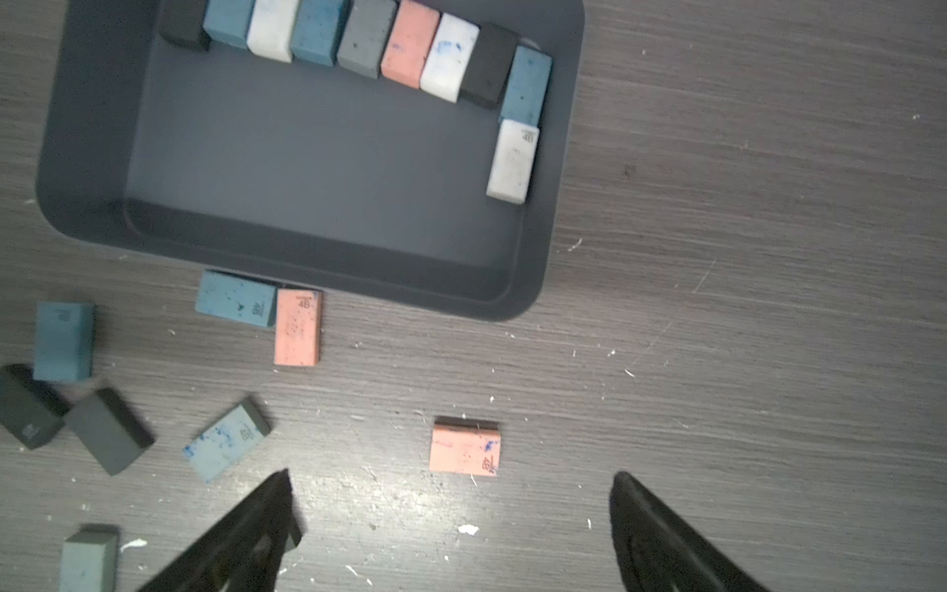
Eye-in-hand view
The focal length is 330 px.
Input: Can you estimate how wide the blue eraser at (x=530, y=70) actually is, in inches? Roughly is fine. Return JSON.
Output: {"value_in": 1}
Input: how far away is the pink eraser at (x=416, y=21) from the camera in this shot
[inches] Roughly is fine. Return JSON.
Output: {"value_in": 8}
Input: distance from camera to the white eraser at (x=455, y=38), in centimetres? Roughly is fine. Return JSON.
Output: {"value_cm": 21}
